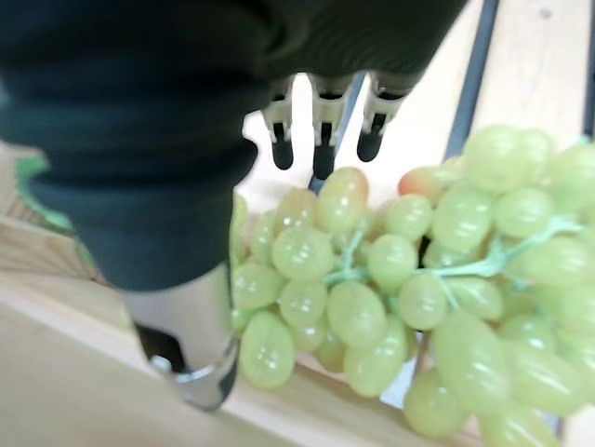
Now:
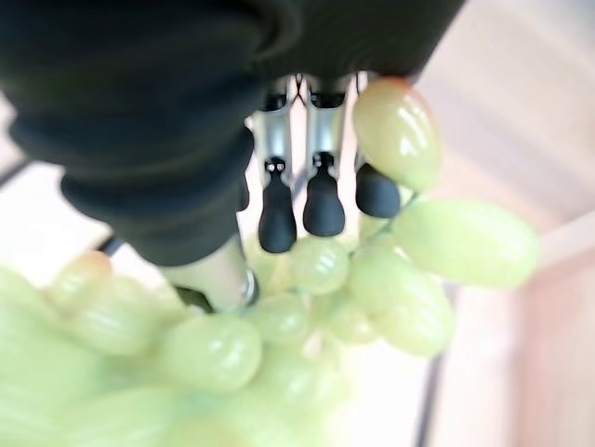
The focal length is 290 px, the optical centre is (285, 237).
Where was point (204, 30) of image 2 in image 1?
on the gripper
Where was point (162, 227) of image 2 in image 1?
on the gripper
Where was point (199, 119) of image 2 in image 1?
on the gripper
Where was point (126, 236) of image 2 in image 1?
on the gripper
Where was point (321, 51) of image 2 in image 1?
on the gripper
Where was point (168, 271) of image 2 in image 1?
on the gripper
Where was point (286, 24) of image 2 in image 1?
on the gripper
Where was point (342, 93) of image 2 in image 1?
on the gripper
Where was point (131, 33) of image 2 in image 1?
on the gripper
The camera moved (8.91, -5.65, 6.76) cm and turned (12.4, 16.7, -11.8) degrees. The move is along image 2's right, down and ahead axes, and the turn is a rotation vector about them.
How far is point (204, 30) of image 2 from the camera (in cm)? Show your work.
Match in image 1: it moves with the camera, so can't triangulate
Depth ≈ 4.0 cm
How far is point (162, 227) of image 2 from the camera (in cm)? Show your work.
Match in image 1: it moves with the camera, so can't triangulate
Depth ≈ 6.1 cm
